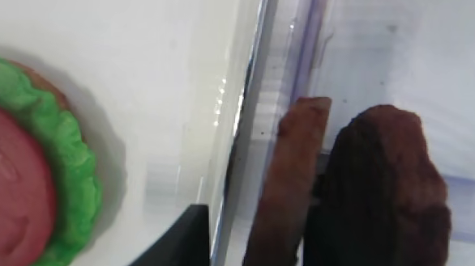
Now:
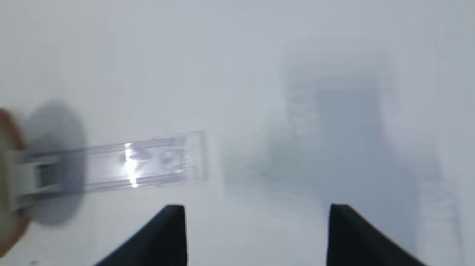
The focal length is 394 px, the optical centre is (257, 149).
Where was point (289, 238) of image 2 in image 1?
out of view
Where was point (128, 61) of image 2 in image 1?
out of view
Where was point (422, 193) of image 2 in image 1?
out of view
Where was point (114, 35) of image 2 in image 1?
out of view
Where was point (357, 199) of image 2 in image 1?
out of view
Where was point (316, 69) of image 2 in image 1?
out of view
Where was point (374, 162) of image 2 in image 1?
out of view
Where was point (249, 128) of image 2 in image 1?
out of view
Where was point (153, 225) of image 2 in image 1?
on the gripper
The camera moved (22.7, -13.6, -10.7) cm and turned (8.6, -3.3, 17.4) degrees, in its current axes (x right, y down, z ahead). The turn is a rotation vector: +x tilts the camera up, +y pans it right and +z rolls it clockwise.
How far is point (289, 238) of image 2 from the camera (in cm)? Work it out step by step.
Match in image 1: out of view, so can't triangulate
Depth by eye ≈ 31.0 cm
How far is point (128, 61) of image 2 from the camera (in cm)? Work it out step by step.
Match in image 1: out of view, so can't triangulate
Depth by eye ≈ 29.9 cm
